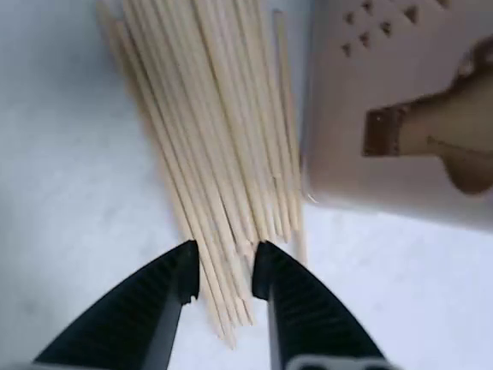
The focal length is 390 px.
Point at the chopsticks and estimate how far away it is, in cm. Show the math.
Pixel: (202, 126)
Opposite edges: (162, 177), (295, 128)
Size in the image = sqrt((295 - 162)^2 + (177 - 128)^2) = 142 px
True size ≈ 8.4 cm
Distance from the camera = focal length * true size / size in the image = 390 * 8.4 / 142 = 23.1 cm
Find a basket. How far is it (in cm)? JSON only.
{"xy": [399, 57], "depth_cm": 15.3}
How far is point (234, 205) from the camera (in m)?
0.231
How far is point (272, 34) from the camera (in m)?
0.230
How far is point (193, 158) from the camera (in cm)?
22.2
